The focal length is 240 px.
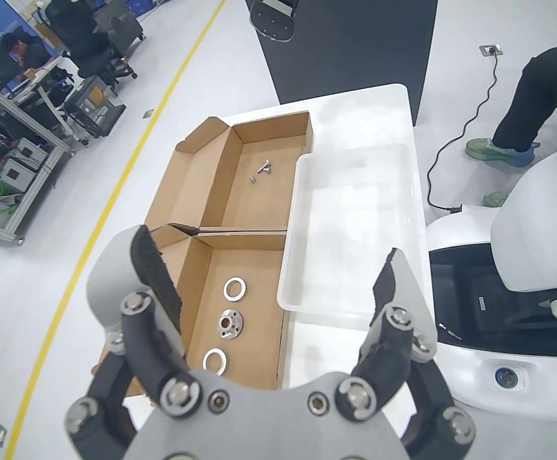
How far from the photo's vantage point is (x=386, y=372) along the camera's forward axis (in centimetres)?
7.0

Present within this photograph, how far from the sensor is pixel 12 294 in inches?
72.48

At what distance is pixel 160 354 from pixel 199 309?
469 mm

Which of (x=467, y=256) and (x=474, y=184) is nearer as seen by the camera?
(x=467, y=256)

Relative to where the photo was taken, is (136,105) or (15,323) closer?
(15,323)

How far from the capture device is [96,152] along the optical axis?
2.455 metres

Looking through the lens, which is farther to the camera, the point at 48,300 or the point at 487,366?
the point at 48,300

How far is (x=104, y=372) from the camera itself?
71 millimetres

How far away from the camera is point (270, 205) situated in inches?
22.16

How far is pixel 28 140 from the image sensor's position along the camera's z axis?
226.0 cm

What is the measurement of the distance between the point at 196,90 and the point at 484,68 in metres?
2.375

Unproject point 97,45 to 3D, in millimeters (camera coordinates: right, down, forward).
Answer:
(-2327, -2386, 2805)

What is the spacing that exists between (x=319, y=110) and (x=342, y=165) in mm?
267

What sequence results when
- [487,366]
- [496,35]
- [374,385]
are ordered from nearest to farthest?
[374,385]
[487,366]
[496,35]

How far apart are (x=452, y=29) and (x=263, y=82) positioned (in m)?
1.502

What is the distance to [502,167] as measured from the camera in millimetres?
1126

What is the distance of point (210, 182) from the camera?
0.569 m

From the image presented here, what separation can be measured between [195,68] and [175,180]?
259.1 centimetres

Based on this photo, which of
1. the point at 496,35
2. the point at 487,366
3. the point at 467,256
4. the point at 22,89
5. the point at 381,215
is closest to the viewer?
the point at 381,215

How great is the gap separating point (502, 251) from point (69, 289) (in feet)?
7.796

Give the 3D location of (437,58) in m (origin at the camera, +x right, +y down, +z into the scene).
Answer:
(1.089, -1.177, 1.597)

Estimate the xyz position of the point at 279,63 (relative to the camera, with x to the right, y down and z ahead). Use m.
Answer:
(0.006, -0.828, 1.177)

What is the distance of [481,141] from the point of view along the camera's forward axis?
114.2 centimetres
